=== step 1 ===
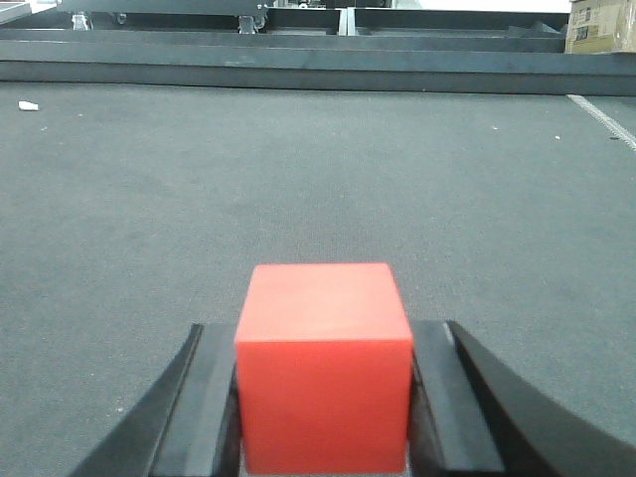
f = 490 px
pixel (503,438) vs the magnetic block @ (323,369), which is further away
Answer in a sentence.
Ranking pixel (503,438) and the magnetic block @ (323,369) by depth, the farther comes out as the magnetic block @ (323,369).

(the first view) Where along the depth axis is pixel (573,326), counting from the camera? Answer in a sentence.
The range from the camera to pixel (573,326) is 0.425 meters.

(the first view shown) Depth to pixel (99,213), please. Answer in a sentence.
The camera is separated from pixel (99,213) by 0.577 meters.

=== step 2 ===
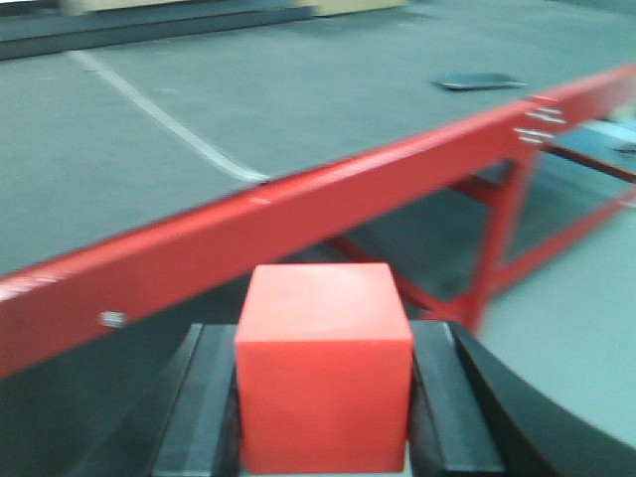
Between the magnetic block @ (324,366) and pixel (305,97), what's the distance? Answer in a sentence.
A straight line from the magnetic block @ (324,366) to pixel (305,97) would be 0.904 meters long.

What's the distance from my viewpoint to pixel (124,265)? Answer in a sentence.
Measured from the camera, pixel (124,265) is 0.521 meters away.

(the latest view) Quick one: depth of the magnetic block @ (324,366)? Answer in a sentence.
The estimated depth of the magnetic block @ (324,366) from the camera is 0.095 meters.

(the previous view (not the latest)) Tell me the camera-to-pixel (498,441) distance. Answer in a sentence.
The z-distance from the camera to pixel (498,441) is 0.078 meters.

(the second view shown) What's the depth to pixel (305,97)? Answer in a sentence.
The estimated depth of pixel (305,97) from the camera is 0.957 meters.

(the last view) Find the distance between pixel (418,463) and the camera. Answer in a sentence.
Pixel (418,463) lies at roughly 0.097 meters from the camera.

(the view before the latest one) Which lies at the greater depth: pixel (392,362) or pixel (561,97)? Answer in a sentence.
Depth comparison of pixel (392,362) and pixel (561,97): the farther is pixel (561,97).

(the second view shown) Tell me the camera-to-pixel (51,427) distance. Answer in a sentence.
The distance from the camera to pixel (51,427) is 1.116 meters.

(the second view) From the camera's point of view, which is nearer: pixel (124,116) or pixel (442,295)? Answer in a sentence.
Of pixel (124,116) and pixel (442,295), the one in front from the camera's view is pixel (124,116).

